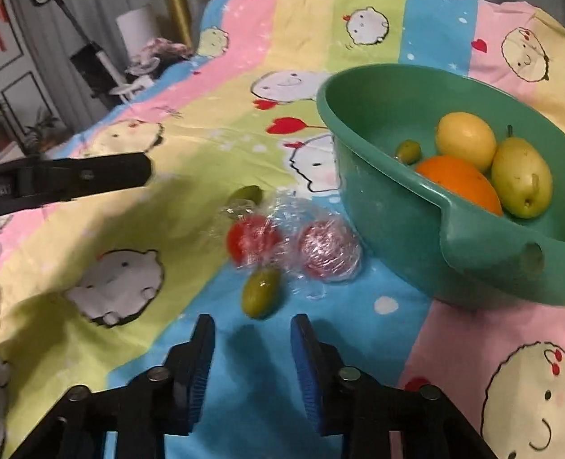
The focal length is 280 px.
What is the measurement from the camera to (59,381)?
0.366 feet

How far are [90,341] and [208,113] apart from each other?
30.3 cm

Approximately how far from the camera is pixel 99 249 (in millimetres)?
193

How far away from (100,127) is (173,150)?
0.218m

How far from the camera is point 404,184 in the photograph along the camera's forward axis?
0.284 ft

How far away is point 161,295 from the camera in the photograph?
15.7 cm

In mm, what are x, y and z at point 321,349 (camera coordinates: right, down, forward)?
(15, 42, 91)

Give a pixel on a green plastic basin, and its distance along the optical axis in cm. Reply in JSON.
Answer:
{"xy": [478, 253], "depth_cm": 6.9}

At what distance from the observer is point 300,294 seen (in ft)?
0.484

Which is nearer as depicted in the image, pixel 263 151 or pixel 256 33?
pixel 263 151

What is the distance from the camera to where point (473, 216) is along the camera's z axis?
72 mm

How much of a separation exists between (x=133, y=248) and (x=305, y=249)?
0.134m

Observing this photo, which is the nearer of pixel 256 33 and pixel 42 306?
pixel 42 306

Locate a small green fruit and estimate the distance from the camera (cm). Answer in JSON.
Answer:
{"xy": [408, 150], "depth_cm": 21.2}

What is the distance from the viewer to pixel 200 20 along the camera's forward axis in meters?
0.491

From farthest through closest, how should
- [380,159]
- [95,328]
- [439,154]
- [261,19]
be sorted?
[261,19] > [439,154] > [95,328] > [380,159]

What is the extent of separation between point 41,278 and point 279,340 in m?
0.220

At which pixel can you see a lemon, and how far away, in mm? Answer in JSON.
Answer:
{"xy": [465, 141], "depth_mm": 180}

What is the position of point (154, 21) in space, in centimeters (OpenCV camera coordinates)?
(-49.3, -88.4, 81.9)

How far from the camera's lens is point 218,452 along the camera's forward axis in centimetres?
9.0

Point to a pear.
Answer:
[521,177]
